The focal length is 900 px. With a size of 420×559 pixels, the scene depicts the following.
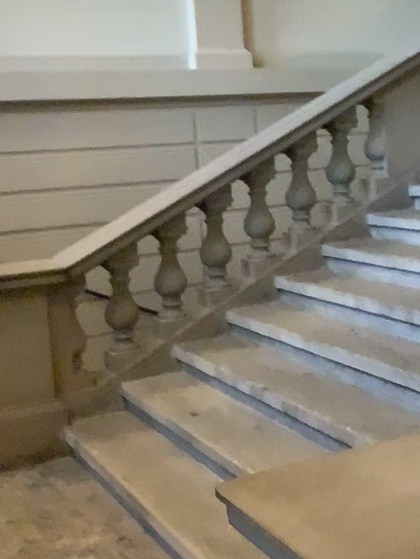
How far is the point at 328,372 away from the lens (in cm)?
406

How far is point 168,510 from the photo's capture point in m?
3.56

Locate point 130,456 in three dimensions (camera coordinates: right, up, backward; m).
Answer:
(-0.36, -0.80, -4.15)

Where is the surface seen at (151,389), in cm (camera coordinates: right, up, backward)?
(-30, -57, -480)

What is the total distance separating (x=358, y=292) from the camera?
4.50 meters

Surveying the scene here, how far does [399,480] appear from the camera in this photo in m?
1.54

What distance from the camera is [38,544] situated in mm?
3667

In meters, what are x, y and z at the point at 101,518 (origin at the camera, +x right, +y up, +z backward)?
(-0.45, -1.00, -3.84)

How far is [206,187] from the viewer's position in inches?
192

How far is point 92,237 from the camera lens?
4.75 m

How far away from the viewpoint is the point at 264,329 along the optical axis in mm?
4704

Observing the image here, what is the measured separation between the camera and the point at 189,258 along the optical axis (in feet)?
16.4
